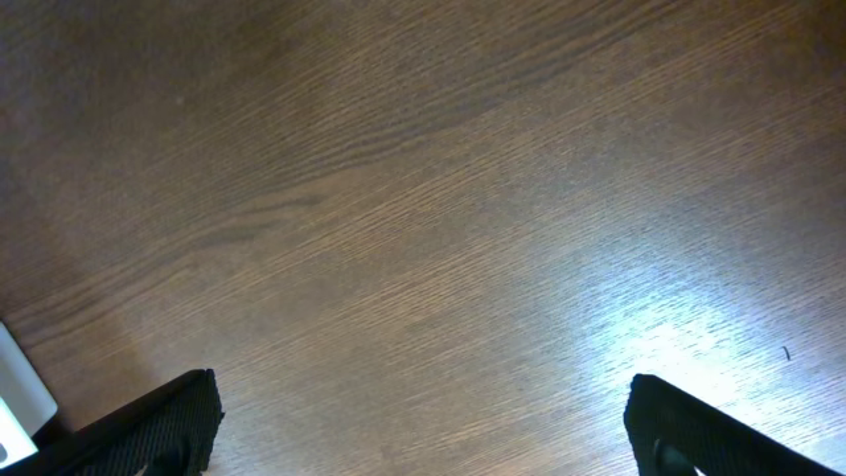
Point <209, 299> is 0.0 inches above the table.
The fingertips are 7.2 inches off the table.
